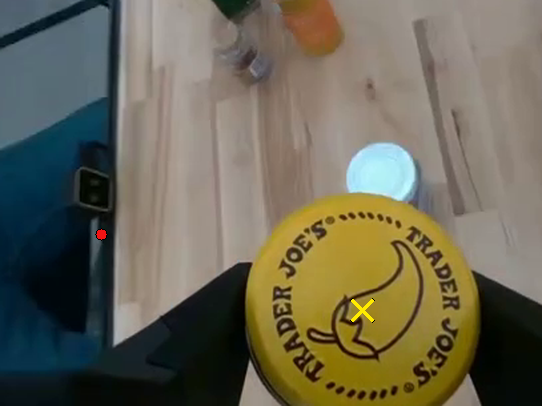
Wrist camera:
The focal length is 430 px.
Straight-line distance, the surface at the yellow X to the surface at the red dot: 48.7 cm.
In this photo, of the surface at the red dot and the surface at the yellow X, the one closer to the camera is the surface at the yellow X.
